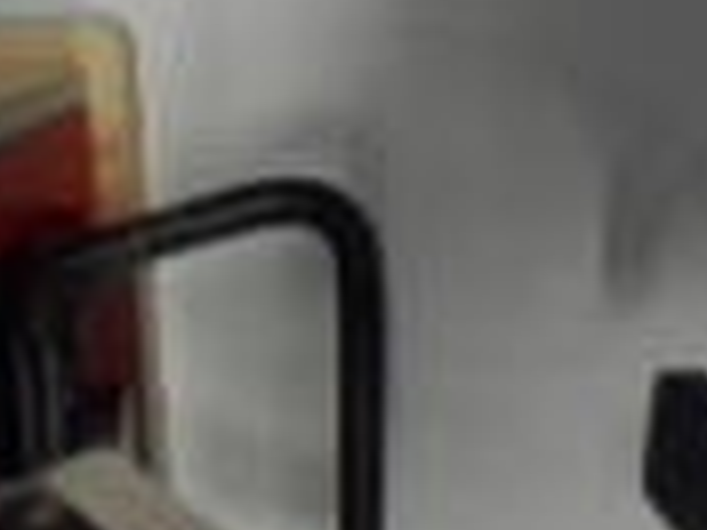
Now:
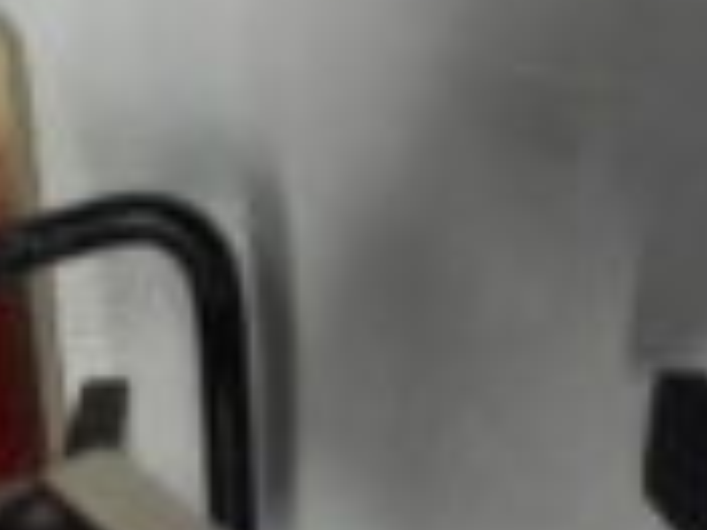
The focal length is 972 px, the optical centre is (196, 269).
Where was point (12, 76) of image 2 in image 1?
[127, 72]
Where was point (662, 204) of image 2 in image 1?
out of view
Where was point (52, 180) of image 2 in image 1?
[157, 170]
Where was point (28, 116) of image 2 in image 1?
[138, 110]
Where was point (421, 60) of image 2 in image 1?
[522, 57]
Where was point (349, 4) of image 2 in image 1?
[455, 5]
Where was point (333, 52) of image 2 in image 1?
[438, 49]
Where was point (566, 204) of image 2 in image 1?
[653, 189]
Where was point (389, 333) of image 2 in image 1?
[482, 310]
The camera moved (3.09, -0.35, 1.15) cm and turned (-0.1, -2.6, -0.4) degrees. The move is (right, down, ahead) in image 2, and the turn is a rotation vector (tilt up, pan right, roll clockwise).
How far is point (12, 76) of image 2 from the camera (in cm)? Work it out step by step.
Same point in image 1: (127, 72)
Lens distortion: small
With the camera's turn undone = (127, 72) rotated by (0.1, 2.6, 0.4) degrees = (173, 70)
Parallax in x = 173 - 12 = 161 px
Pixels from centre = 173 - 196 = -23 px
Depth = (focal length × move right - pixels from centre × move ahead) / parallax = (972 × 3.09 - (-23) × 1.15) / 161 = (3003.48 - (-26.45)) / 161 = 3029.93 / 161 = 18.8 cm
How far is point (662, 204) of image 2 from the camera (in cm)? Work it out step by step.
Same point in image 1: out of view, so can't triangulate
Estimated depth ≈ 16.3 cm
